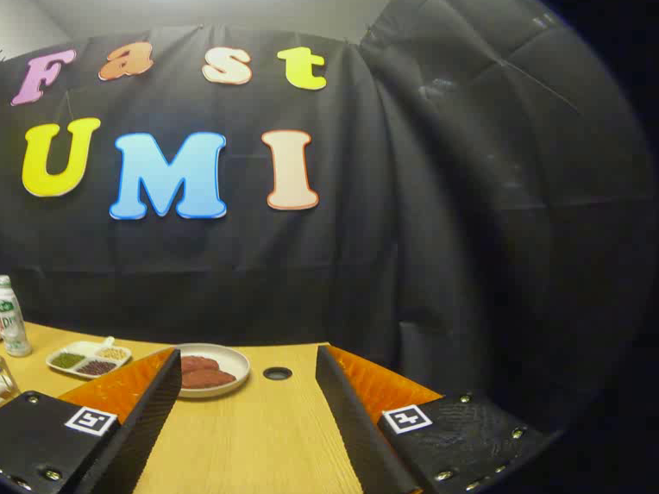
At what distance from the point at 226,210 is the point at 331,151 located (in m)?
0.403

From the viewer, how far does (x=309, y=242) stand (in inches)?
33.32

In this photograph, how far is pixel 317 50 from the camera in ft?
3.016

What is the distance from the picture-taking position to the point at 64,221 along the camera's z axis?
1.790 ft

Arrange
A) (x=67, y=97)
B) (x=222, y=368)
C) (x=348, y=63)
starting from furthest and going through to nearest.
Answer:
(x=348, y=63) → (x=67, y=97) → (x=222, y=368)

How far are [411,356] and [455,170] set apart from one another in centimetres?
59.8

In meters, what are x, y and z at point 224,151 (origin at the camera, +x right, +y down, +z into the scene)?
(-0.299, -0.332, 0.758)

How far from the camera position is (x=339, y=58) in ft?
3.078

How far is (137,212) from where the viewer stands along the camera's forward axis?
64.9 cm

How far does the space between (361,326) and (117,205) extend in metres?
0.857

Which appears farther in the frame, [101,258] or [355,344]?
[355,344]

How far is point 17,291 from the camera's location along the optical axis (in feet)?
1.492

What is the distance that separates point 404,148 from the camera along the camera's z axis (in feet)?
2.799

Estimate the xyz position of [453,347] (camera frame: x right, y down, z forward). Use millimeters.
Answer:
(358, 303, 679)

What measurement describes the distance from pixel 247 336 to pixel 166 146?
2.299 feet

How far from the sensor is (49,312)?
512 mm

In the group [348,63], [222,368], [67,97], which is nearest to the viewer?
[222,368]

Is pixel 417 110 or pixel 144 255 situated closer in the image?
pixel 144 255

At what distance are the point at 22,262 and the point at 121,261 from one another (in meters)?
0.374

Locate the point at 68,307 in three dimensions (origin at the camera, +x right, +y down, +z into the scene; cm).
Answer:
(-74.1, 22.0, 54.6)

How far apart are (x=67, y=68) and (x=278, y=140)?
933 millimetres

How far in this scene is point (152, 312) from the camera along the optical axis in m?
0.663

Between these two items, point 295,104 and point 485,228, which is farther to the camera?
point 295,104
